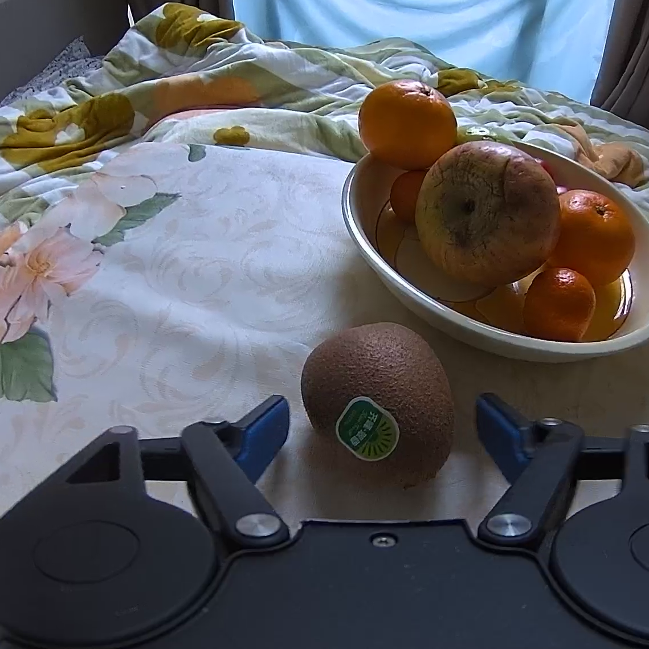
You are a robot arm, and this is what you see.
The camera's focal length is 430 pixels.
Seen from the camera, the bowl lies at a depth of twenty-one centimetres.
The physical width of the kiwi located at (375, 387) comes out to five centimetres.
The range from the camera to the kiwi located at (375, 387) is twelve centimetres.
